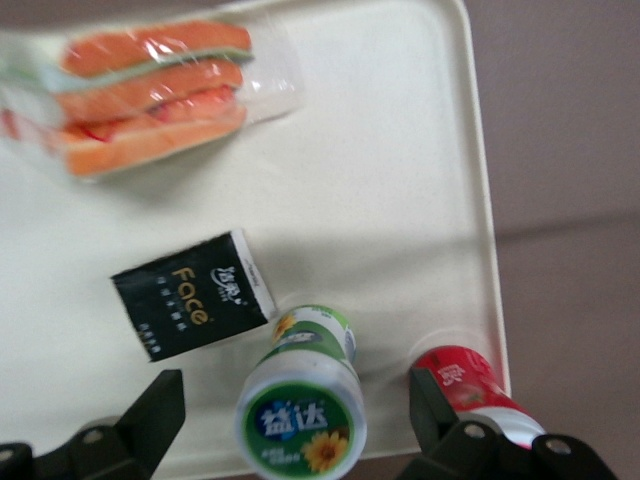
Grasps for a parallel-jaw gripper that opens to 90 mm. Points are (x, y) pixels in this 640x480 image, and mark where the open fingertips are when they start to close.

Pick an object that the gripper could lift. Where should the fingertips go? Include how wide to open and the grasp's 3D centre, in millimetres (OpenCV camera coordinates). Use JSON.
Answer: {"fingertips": [[178, 223], [180, 363]], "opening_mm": 87, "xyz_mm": [-86, 33, 228]}

